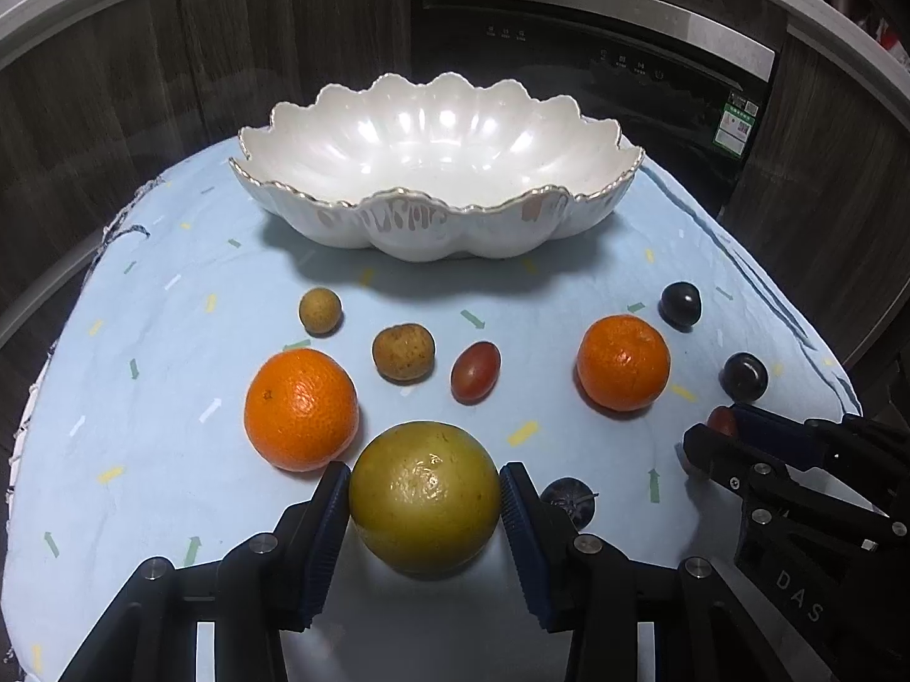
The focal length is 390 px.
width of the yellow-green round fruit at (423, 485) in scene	42 mm
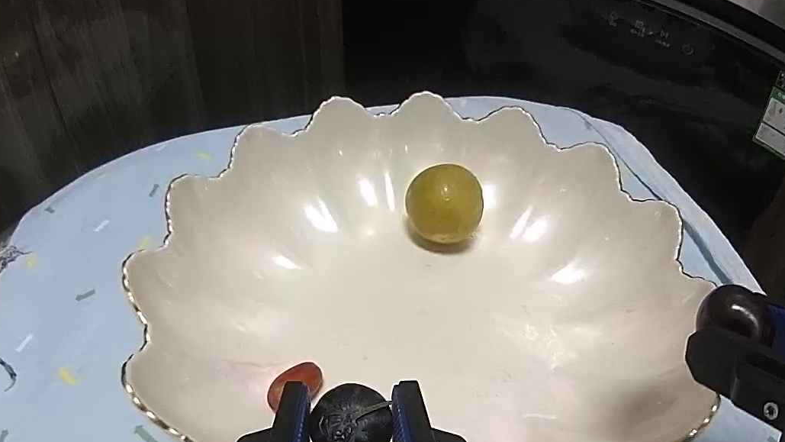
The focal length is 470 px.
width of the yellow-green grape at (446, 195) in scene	46 mm
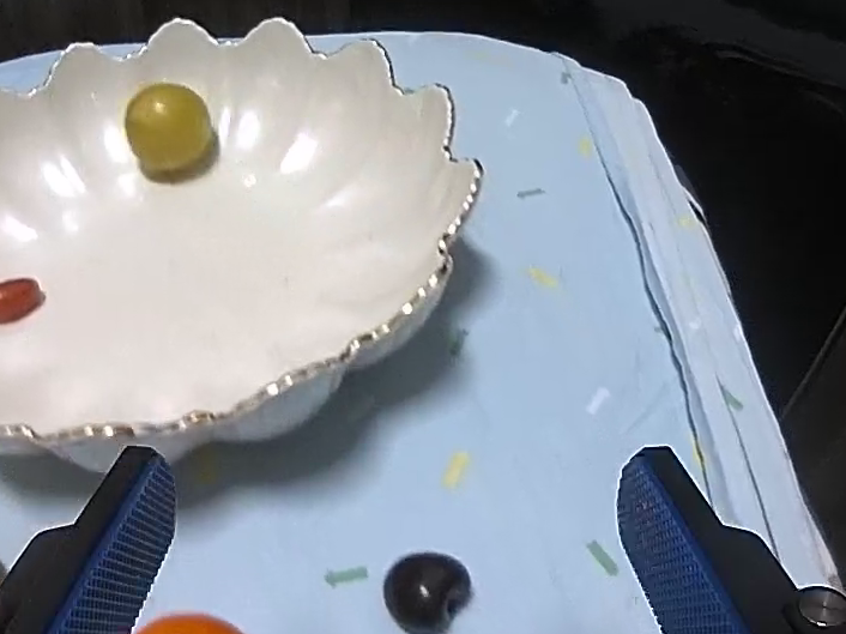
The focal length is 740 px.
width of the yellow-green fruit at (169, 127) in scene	47 mm
